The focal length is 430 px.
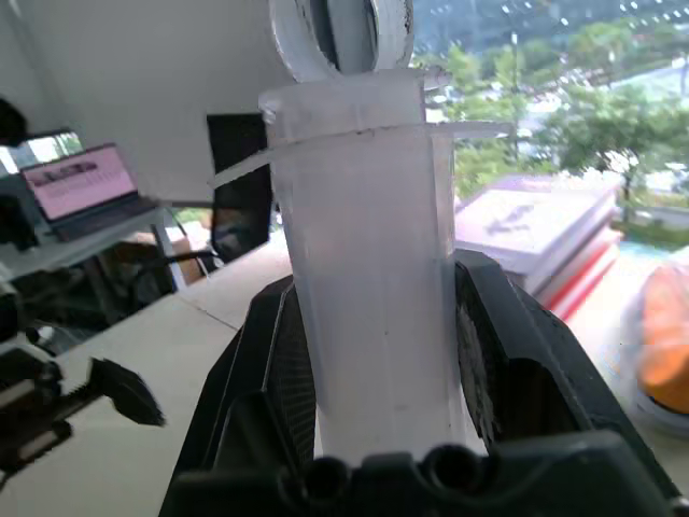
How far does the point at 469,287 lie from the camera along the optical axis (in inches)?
3.20

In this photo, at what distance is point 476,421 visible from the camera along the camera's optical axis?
78 mm

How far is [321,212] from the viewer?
3.19 inches

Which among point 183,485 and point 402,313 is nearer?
point 183,485

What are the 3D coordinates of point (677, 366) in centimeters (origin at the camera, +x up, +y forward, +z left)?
(-7.9, 30.4, -24.6)

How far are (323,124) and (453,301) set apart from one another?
44 mm

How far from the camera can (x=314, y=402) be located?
0.092m

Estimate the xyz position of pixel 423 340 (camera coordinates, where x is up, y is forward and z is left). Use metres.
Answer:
(-0.017, 0.087, -0.017)

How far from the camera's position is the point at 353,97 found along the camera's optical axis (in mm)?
76

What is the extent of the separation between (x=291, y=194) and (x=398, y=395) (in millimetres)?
48

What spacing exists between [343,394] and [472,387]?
0.028 m

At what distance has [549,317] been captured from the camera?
0.231 feet

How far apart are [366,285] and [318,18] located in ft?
0.172

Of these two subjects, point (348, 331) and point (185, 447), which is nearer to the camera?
point (185, 447)

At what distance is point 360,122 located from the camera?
3.04 inches

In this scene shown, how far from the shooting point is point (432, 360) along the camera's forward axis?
0.290ft

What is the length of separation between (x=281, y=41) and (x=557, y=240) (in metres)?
0.446

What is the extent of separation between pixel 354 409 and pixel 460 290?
3.5cm

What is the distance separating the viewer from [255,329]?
77 mm

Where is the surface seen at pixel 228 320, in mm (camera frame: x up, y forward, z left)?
(-83, 565, 146)
